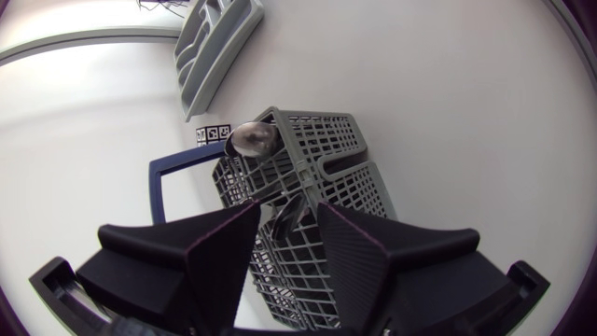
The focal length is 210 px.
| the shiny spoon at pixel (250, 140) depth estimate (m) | 0.15 |
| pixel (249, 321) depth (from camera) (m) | 0.52 |
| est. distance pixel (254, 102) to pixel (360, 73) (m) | 0.21 |
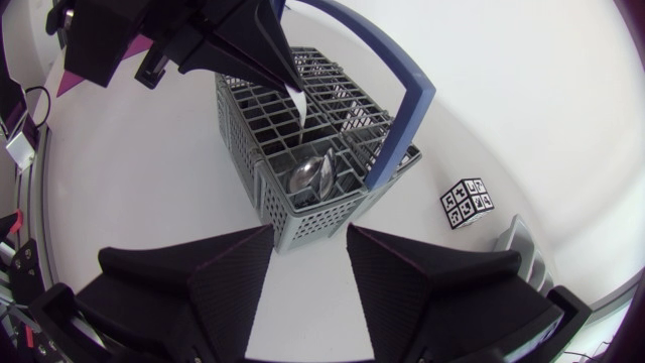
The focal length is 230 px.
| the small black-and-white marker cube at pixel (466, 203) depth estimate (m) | 0.29 |
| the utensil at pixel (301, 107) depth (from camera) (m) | 0.17 |
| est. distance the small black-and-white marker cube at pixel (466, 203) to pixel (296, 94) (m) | 0.30 |
